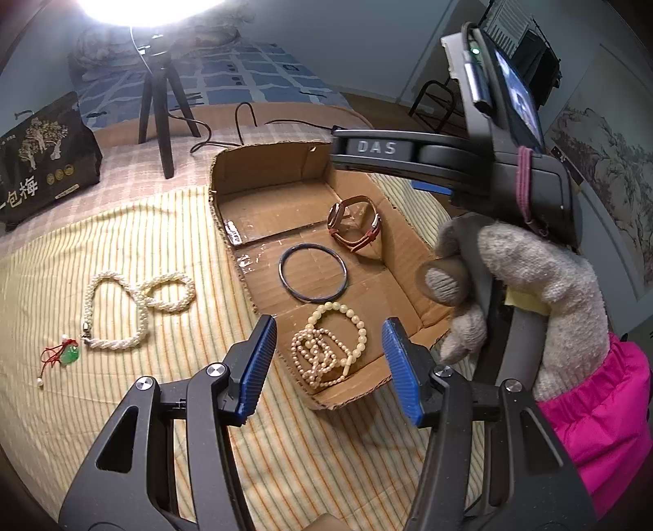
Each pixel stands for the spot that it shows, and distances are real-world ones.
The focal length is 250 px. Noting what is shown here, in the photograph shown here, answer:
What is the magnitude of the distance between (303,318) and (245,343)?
13.4 centimetres

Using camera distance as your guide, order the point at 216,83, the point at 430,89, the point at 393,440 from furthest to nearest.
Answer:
1. the point at 430,89
2. the point at 216,83
3. the point at 393,440

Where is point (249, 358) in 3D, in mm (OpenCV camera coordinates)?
(-28, 37, 84)

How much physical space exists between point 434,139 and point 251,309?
200 mm

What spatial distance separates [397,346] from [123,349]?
22.5 centimetres

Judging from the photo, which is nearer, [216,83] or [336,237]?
[336,237]

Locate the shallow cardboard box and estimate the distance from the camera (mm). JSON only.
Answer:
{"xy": [261, 171], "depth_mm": 287}

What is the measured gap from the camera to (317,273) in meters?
0.260

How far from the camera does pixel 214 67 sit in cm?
61.1

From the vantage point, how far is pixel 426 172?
95 mm

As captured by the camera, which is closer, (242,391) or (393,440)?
(242,391)

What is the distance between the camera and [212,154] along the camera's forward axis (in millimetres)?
329

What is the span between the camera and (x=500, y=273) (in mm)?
82

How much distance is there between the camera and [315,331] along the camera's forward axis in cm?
21.5

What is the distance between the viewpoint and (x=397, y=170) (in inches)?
4.25

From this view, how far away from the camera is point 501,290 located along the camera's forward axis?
0.102 meters

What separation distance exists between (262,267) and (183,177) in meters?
0.181

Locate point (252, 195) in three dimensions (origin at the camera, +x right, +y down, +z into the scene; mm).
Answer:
(-91, -76, 291)
